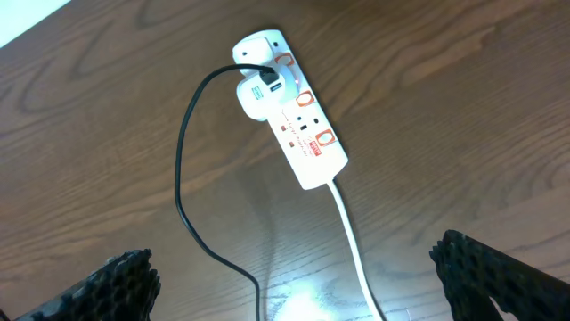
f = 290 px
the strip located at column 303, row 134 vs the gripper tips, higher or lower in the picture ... higher
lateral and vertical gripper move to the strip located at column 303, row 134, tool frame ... right by 2.3cm, down by 4.6cm
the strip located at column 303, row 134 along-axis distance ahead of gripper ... 25.8cm
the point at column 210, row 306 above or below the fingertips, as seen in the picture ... below
